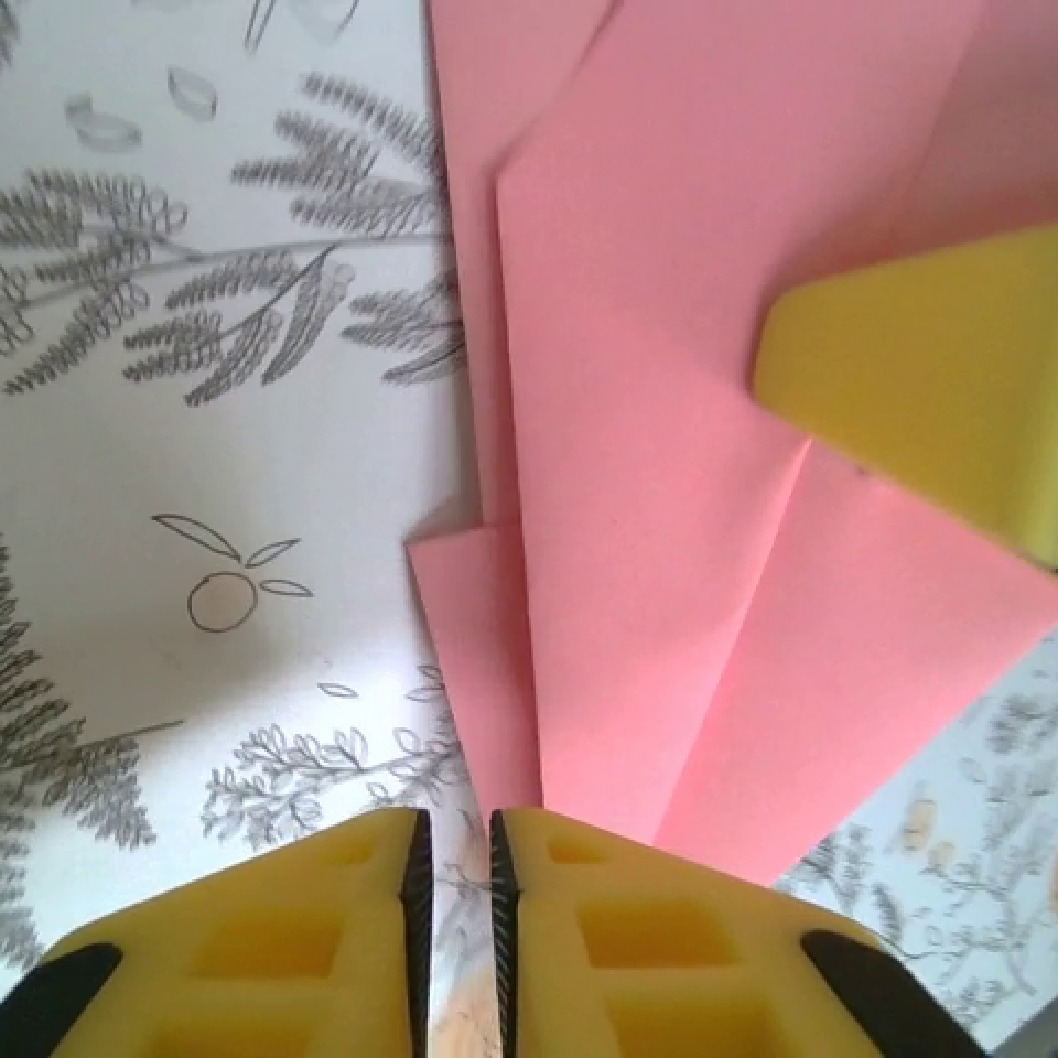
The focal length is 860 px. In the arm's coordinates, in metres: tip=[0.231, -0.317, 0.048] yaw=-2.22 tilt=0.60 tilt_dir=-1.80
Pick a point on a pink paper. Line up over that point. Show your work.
Pink paper: pixel (470, 571)
Spot straight below the gripper: (340, 735)
Gap right in the picture: about 0.019 m
Gap up in the picture: about 0.022 m
Picture right, in the arm's axes = (cos(yaw), sin(yaw)) = (cos(-2.22), sin(-2.22)) = (-0.605, -0.797)
Picture up, in the arm's axes = (-sin(yaw), cos(yaw)) = (0.797, -0.605)
Move = gap right * picture right + gap up * picture up = 0.019 * (-0.605, -0.797) + 0.022 * (0.797, -0.605) = (0.006, -0.028) m
Goal = tip + move = (0.231, -0.317) + (0.006, -0.028) = (0.237, -0.345) m
Length of the move = sqrt(0.006^2 + (-0.028)^2) = 0.029 m
Lined up before the move (within 0.02 m)? 0.029 >= 0.02, so no
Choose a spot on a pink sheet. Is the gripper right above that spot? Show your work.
Pink sheet: pixel (675, 188)
Spot straight below the gripper: (340, 735)
Gap right in the picture: about 0.044 m
Gap up in the picture: about 0.073 m
Picture right, in the arm's axes = (cos(yaw), sin(yaw)) = (cos(-2.22), sin(-2.22)) = (-0.605, -0.797)
Picture up, in the arm's axes = (-sin(yaw), cos(yaw)) = (0.797, -0.605)
Move = gap right * picture right + gap up * picture up = 0.044 * (-0.605, -0.797) + 0.073 * (0.797, -0.605) = (0.032, -0.079) m
Goal = tip + move = (0.231, -0.317) + (0.032, -0.079) = (0.263, -0.396) m
Length of the move = sqrt(0.032^2 + (-0.079)^2) = 0.085 m
Lined up (within 0.02 m)? 0.085 >= 0.02, so no
